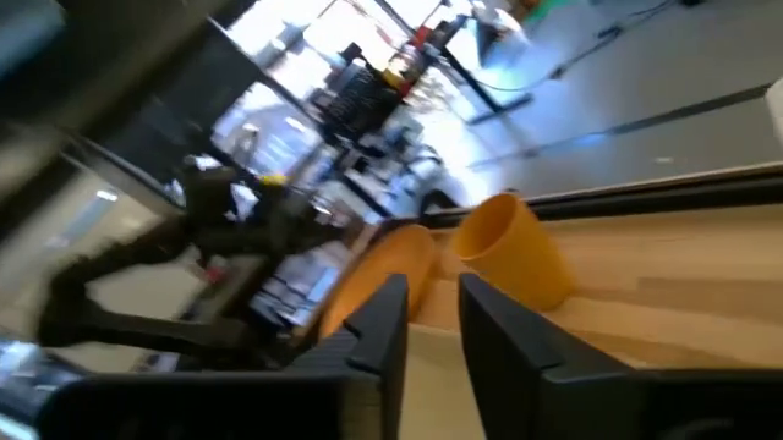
how far is the hand from the cup at (x=514, y=249) at the finger tips
[cm] Round it.
24

